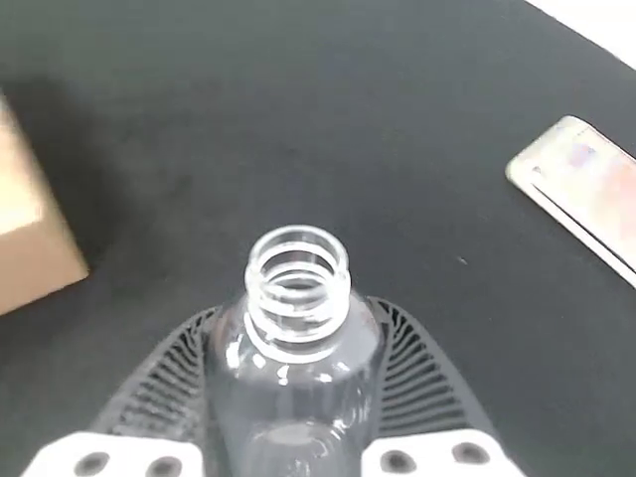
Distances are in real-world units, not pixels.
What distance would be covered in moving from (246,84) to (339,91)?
57 millimetres

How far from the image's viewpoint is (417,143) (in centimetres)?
26.8

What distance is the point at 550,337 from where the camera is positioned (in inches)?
8.76

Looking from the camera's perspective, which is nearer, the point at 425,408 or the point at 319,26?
the point at 425,408

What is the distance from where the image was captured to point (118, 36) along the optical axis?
0.283 m

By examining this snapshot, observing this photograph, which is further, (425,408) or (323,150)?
(323,150)

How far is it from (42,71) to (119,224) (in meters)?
0.118

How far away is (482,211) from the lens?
9.89 inches

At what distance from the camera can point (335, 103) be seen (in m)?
0.275

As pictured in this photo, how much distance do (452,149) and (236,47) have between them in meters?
0.153

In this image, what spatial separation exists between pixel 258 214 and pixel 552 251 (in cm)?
15.8

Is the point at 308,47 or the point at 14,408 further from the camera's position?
the point at 308,47

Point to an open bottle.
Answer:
(297,297)

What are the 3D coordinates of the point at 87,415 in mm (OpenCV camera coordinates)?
(-92, 75, 186)

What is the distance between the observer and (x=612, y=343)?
0.735 feet

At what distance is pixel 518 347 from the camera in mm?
218

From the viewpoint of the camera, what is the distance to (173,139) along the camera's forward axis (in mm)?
251

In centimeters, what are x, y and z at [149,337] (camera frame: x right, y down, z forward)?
(-7.3, 4.7, 20.2)
